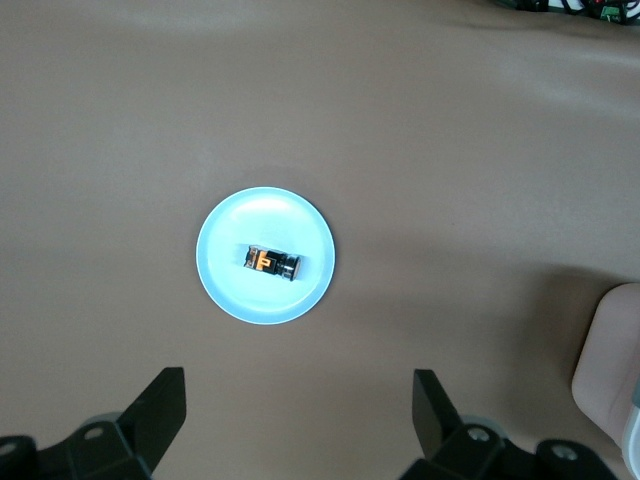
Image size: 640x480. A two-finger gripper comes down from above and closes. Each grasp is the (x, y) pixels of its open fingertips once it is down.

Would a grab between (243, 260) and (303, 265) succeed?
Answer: Yes

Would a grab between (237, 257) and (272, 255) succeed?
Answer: No

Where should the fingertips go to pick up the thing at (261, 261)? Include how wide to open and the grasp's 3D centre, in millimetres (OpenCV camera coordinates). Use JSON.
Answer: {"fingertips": [[270, 277], [277, 242]], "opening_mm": 49, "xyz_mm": [-67, 22, 529]}

